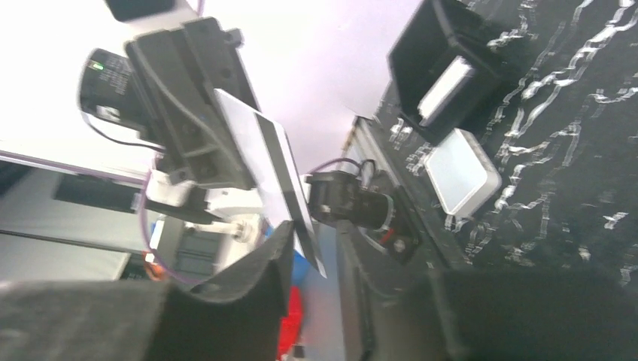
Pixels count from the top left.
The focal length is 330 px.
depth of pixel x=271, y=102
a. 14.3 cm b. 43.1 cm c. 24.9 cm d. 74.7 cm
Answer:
d. 74.7 cm
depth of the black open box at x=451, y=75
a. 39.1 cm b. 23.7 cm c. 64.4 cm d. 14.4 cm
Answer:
a. 39.1 cm
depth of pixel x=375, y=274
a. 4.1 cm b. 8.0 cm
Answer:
b. 8.0 cm
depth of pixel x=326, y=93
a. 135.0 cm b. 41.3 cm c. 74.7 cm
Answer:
c. 74.7 cm
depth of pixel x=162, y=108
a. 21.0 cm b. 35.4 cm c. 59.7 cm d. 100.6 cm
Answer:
a. 21.0 cm
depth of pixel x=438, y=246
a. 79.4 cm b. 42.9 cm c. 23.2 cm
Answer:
b. 42.9 cm
